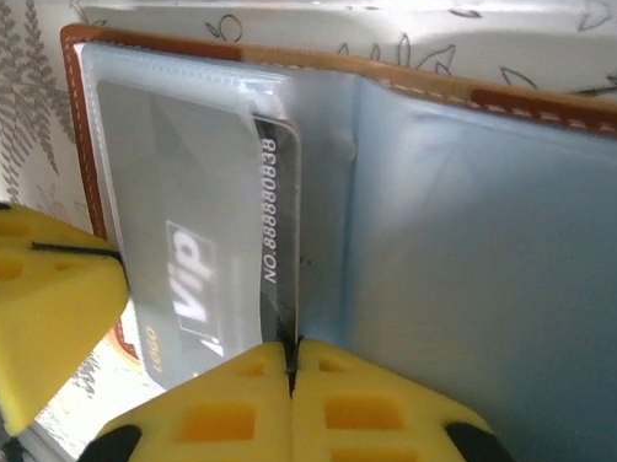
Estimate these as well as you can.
Query: Say how far the tool tip is from the black card @ [209, 257].
[1] 104 mm
[2] 42 mm
[3] 66 mm
[4] 26 mm
Result: 4
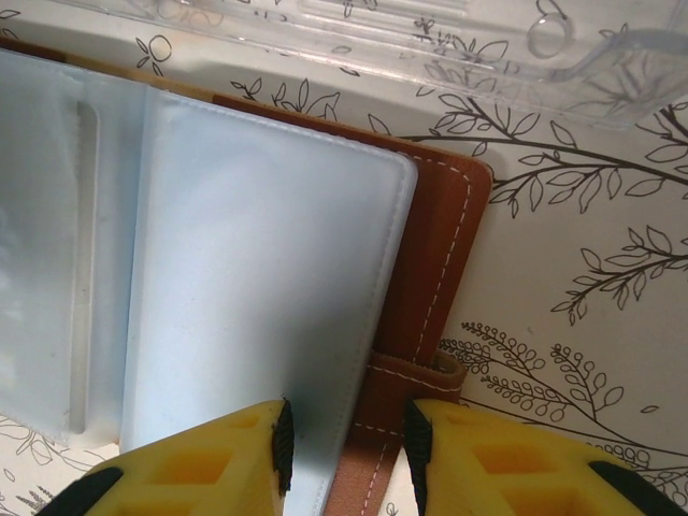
Query: Say how far the tool tip is from the pale sleeve @ [269, 280].
[1] 36 mm
[2] 80 mm
[3] 17 mm
Result: 1
